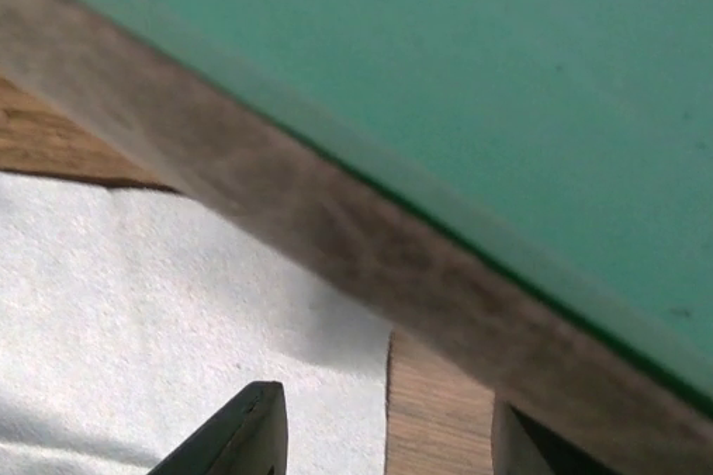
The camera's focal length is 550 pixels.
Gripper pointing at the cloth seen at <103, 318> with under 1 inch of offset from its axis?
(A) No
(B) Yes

(A) No

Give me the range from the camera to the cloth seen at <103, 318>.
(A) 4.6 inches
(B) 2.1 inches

(A) 4.6 inches

